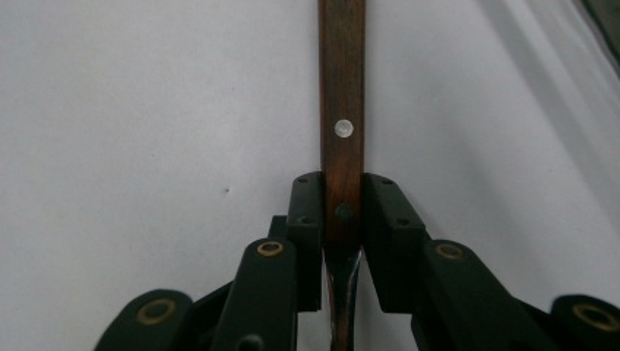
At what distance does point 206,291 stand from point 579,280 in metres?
0.132

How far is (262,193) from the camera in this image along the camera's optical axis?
108mm

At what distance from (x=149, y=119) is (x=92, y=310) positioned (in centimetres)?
6.8

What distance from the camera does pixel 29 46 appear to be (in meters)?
0.108

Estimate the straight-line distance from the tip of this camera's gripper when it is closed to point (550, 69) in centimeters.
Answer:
8.9

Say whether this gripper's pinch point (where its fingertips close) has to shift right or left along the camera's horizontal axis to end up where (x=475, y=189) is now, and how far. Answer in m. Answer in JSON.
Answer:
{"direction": "right", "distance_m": 0.049}

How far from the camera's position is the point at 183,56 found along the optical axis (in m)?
0.109

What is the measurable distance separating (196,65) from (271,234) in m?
0.068

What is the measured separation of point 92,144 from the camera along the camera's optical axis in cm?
10.7

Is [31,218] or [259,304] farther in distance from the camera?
[31,218]

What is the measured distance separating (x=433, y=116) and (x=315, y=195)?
0.187 feet

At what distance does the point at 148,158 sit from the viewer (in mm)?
108

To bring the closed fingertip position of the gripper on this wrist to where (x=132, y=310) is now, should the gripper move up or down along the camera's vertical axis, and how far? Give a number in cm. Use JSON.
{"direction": "down", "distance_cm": 1.6}

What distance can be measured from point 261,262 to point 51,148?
0.094 metres

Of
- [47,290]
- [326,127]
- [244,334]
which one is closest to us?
[244,334]

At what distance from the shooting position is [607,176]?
0.374 ft

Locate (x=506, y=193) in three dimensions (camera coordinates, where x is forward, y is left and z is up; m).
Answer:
(0.110, -0.069, -0.006)

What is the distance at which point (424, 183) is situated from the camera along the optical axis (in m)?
0.109

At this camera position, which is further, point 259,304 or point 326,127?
point 326,127

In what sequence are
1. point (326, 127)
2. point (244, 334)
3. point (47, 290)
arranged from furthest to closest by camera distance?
point (47, 290), point (326, 127), point (244, 334)

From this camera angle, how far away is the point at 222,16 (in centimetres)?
10.9

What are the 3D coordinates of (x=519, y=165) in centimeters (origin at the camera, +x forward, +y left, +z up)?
(11.1, -7.4, 0.3)

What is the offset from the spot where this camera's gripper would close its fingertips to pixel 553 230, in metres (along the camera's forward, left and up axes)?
(0.001, -0.079, -0.013)

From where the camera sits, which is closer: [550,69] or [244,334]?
[244,334]

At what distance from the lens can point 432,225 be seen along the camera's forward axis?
11.0cm

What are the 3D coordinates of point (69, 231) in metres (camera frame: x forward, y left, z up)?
(0.107, 0.081, -0.019)

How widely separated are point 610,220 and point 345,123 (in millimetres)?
107
